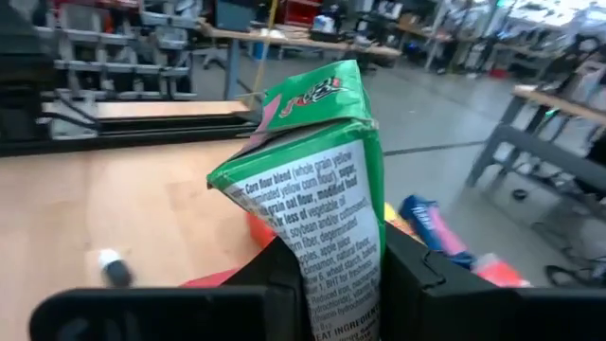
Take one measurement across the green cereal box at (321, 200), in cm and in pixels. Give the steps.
Actual size ≈ 3.4 cm
Opposite edges: (236, 203), (382, 199)
Apparent size = √((382 - 236)² + (203 - 199)²) = 146 px
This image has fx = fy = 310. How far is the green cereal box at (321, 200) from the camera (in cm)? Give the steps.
Distance from the camera = focal length · actual size / apparent size = 310 · 3.4 / 146 = 7.2 cm
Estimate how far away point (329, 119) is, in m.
0.072
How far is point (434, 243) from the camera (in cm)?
24.2
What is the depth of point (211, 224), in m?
0.383
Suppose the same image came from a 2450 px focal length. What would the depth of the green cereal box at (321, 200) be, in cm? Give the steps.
Distance from the camera = focal length · actual size / apparent size = 2450 · 3.4 / 146 = 57.1 cm
